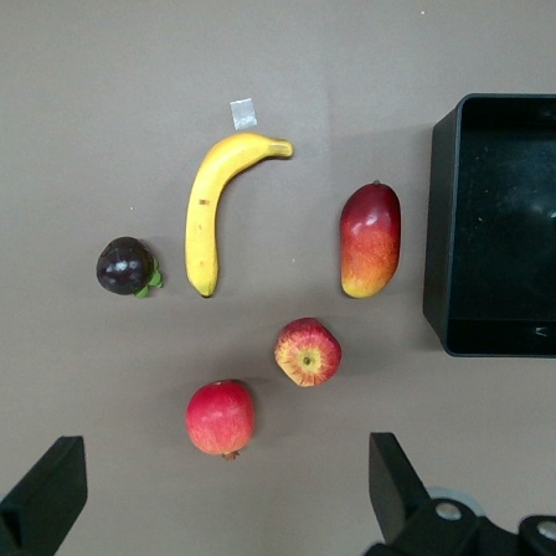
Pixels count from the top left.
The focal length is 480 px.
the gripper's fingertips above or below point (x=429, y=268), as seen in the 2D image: below
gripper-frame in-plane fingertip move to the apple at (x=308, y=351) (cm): right: 5.9, down: 5.9
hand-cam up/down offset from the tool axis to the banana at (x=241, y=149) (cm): up: 15.1
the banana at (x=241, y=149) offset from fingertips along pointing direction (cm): 35.1
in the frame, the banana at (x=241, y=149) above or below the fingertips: above
